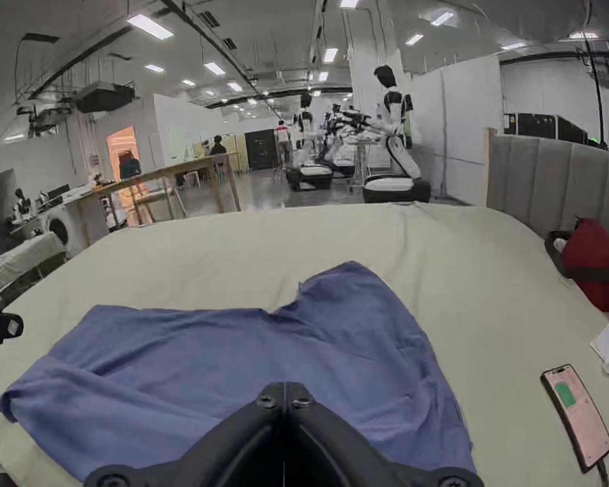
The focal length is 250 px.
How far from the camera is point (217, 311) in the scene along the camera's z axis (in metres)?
0.378

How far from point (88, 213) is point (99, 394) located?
9.047 ft

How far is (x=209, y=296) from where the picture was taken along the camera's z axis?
45.1cm

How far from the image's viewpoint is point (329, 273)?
1.403ft

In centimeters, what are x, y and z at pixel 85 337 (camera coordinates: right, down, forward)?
(-41.6, 16.3, 32.1)

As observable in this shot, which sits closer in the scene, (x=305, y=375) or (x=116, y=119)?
(x=305, y=375)

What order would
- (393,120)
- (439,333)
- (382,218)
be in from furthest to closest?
(393,120) > (382,218) > (439,333)

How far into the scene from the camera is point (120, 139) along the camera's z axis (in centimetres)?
559.7

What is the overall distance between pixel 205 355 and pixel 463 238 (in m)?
0.710

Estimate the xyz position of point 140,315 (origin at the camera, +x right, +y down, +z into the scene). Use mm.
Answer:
(-301, 124, 376)

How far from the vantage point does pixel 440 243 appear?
609mm

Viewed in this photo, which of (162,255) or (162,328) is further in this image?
(162,255)

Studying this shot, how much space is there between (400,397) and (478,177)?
2.900m

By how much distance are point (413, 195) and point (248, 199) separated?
8.153ft

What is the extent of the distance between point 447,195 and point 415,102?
1519 mm

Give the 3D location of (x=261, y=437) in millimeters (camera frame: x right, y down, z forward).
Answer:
(-14, 67, 68)

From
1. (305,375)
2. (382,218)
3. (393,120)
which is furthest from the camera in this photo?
(393,120)

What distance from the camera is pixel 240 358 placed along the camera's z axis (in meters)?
0.285

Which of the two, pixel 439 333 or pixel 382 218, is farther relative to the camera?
pixel 382 218

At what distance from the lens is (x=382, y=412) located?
203 mm

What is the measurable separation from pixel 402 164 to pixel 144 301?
2474 mm

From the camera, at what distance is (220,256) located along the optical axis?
2.081 ft

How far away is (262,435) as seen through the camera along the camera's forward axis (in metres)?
0.068
